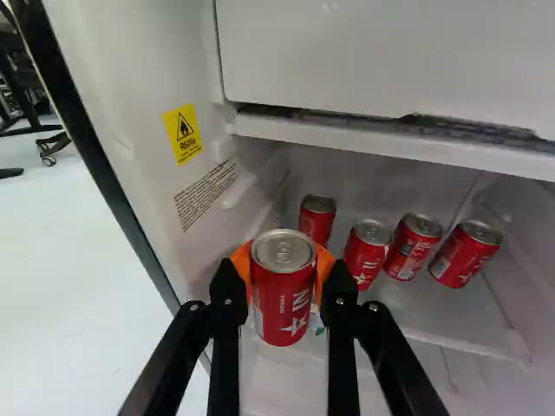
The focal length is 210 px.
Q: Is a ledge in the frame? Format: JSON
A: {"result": true}
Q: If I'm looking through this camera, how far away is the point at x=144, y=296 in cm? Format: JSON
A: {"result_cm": 72.0}
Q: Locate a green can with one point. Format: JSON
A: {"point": null}
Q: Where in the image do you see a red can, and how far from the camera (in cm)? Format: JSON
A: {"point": [284, 300], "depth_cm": 16.6}
